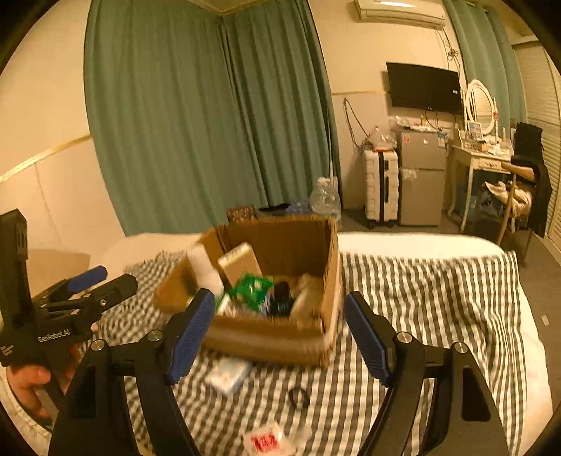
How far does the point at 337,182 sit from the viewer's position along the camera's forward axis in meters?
1.987

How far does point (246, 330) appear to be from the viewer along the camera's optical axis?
0.250 m

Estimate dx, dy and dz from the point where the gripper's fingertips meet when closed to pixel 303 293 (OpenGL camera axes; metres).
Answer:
(0.035, -0.052, -0.194)

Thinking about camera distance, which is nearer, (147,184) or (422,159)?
(147,184)

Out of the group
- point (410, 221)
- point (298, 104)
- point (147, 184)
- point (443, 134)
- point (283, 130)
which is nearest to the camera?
point (147, 184)

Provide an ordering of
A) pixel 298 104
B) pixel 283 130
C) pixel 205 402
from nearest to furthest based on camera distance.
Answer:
pixel 205 402 → pixel 298 104 → pixel 283 130

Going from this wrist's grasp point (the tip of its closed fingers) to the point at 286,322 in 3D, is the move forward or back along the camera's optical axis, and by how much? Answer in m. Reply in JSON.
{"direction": "forward", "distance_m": 0.094}

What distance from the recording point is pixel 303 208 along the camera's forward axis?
1809 millimetres

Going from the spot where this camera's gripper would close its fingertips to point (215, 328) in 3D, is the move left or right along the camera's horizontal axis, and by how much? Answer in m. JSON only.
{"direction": "left", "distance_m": 0.090}

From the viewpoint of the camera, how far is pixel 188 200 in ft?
4.577

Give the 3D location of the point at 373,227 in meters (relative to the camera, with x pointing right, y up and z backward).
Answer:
(0.797, 0.065, -1.741)

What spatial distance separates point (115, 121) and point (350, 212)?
2.061 metres

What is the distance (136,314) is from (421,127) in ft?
6.409

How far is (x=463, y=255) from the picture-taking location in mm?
397

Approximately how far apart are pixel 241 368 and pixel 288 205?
2188 millimetres

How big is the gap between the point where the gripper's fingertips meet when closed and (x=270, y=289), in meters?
0.280

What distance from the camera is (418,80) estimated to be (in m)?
1.216

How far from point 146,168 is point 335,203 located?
1362 mm

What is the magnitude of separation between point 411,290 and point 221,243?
41.8cm

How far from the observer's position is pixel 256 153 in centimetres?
217.6

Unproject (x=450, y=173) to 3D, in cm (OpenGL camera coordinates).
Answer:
(152.9, 55.8, -144.8)

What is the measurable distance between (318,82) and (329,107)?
0.918 feet

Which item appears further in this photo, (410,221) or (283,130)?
(283,130)

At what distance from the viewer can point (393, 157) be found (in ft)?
4.533

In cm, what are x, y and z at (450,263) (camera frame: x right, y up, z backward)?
(34.0, -5.6, -33.1)

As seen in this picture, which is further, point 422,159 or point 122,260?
point 422,159

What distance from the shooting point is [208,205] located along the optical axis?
1.567m
